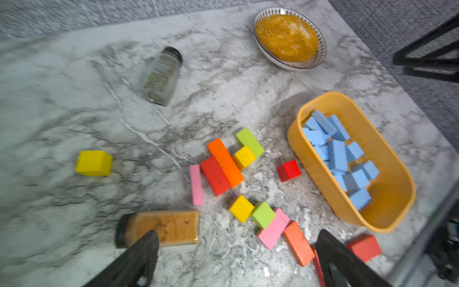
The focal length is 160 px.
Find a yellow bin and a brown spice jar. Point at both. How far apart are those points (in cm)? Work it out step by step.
Yellow bin: pixel (392, 190), depth: about 30.8 cm
Brown spice jar: pixel (176, 225), depth: about 21.7 cm
Difference across the image: about 38.4 cm
Depth difference = 30.8 - 21.7 = 9.1 cm
Total distance = sqrt(difference across the image^2 + depth difference^2) = sqrt(38.4^2 + 9.1^2) = 39.5 cm
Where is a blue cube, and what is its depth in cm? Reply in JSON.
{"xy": [341, 135], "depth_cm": 35.7}
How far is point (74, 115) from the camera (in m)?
0.274
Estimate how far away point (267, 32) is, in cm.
37.2
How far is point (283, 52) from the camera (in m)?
0.379
